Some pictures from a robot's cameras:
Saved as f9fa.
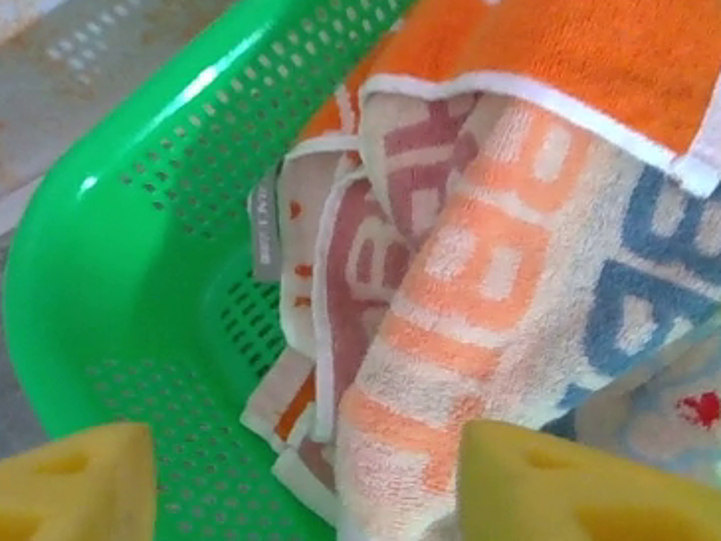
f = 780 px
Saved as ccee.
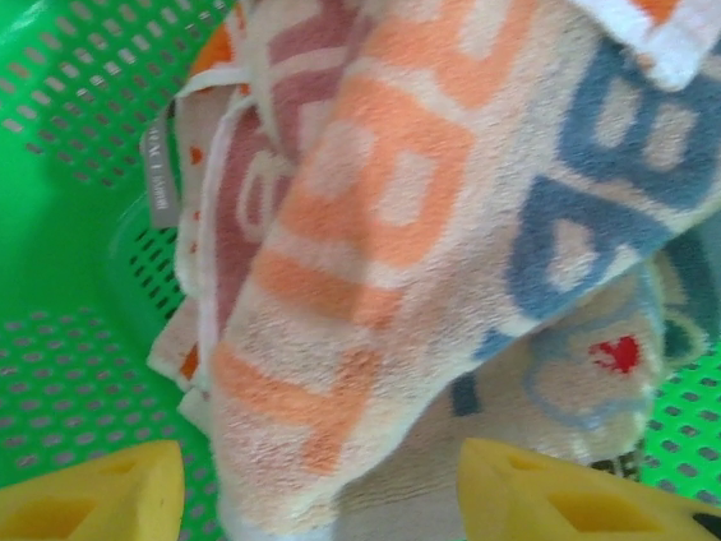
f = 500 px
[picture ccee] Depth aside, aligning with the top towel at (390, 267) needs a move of 1.5 centimeters to the right and 2.6 centimeters up.
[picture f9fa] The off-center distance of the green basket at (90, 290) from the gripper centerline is 8.4 centimeters to the left.
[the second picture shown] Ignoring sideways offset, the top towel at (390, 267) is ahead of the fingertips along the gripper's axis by 3.1 centimeters.
